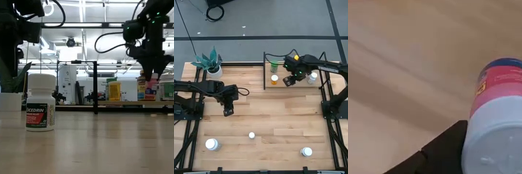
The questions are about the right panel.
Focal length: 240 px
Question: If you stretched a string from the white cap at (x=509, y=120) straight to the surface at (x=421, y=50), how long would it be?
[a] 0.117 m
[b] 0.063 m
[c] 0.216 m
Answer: a

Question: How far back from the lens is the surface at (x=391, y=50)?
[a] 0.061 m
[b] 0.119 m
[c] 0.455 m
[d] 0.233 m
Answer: d

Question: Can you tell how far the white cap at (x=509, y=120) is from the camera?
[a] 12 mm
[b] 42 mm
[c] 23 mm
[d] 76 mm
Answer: d

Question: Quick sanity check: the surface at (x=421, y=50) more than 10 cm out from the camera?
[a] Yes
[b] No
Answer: a

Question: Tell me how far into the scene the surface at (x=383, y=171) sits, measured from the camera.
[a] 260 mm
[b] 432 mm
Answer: a

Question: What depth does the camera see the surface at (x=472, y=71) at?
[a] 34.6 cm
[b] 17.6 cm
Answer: b

